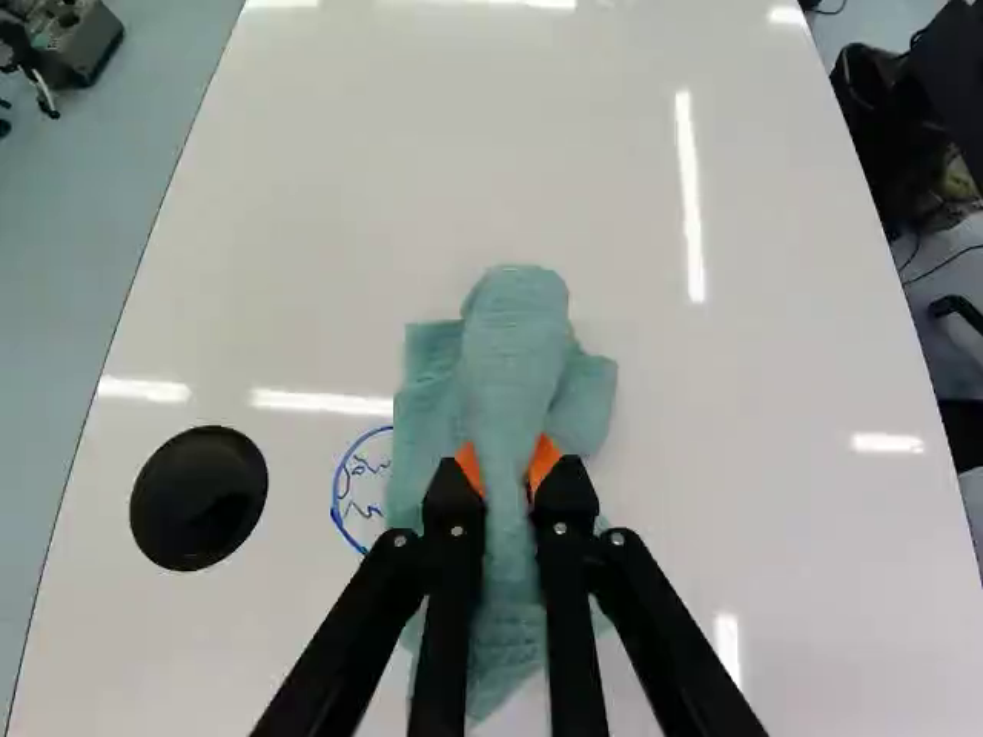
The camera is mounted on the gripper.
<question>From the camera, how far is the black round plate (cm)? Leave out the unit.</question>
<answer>23</answer>
